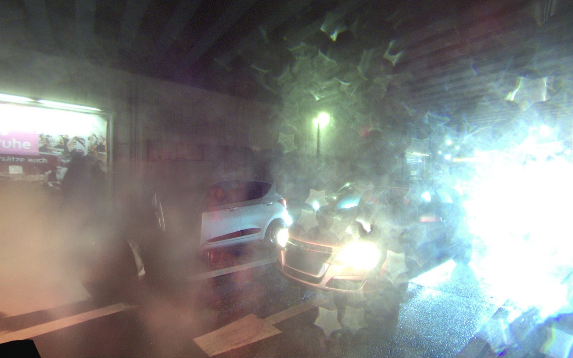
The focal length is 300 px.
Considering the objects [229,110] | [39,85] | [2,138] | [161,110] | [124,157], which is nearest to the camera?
[2,138]

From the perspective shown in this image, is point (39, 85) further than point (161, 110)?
No

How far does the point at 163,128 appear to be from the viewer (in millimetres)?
10891

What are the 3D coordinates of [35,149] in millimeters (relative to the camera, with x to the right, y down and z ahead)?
(-7002, -712, 8397)

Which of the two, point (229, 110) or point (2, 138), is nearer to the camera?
point (2, 138)

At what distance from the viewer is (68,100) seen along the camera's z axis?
9.01 m

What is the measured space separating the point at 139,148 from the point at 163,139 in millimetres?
874

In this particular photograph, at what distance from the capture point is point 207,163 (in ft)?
39.8

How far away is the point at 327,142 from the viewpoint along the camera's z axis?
17168 mm

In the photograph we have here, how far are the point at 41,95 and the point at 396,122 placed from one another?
19829 millimetres

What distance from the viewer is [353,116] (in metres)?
19.3

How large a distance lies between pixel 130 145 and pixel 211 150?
306 cm

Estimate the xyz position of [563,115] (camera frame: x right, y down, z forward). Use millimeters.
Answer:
(16715, -3470, 17617)

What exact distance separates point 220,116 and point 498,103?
13983 mm

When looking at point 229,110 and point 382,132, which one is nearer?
point 229,110

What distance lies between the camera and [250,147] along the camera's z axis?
44.4 ft

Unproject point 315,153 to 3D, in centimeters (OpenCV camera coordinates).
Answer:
(180, -119, 1646)

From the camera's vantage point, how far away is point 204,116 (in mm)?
11995

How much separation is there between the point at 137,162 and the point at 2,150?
11.2 ft

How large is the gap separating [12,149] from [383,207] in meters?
9.65

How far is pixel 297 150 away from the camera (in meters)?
15.6

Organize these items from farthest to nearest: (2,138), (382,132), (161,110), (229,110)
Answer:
(382,132) → (229,110) → (161,110) → (2,138)

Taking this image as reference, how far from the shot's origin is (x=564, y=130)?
5539 centimetres
